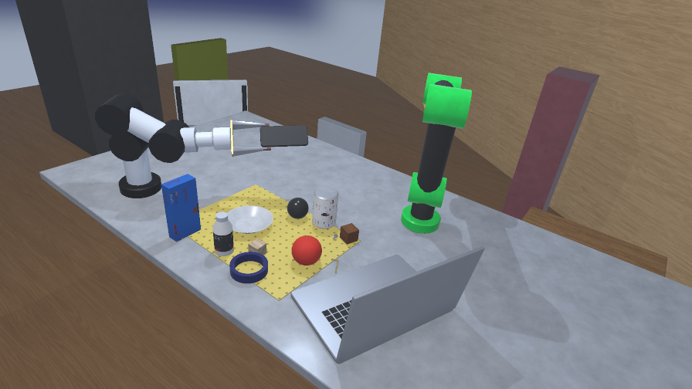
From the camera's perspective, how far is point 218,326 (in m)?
2.051

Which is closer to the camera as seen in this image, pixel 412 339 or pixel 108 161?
pixel 412 339

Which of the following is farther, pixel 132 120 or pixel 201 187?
pixel 201 187

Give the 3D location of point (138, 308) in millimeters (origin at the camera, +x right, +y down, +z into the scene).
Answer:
(-1016, 558, 2100)

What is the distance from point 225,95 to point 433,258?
6.117 feet

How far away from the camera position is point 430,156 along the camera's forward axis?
45.55 inches

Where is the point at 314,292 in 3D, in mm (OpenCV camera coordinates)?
(-77, 242, 1051)

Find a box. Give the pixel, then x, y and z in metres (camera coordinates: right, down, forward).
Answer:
(181,207), at (-0.442, 0.034, 1.154)

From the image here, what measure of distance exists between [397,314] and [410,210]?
20.77 inches

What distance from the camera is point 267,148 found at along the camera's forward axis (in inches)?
51.06

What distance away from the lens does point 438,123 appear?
105.8 centimetres

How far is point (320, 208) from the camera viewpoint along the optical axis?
1.261 meters

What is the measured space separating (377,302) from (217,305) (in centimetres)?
41.5

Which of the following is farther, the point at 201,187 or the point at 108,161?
the point at 108,161

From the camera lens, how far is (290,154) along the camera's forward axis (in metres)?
1.719

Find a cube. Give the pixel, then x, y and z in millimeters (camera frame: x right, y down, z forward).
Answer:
[257,246], at (-236, 139, 1146)

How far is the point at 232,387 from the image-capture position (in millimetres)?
1782

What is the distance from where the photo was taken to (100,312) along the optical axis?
2.055 meters

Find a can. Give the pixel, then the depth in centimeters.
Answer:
(324, 207), 125.6 centimeters

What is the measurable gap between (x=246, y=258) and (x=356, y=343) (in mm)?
410
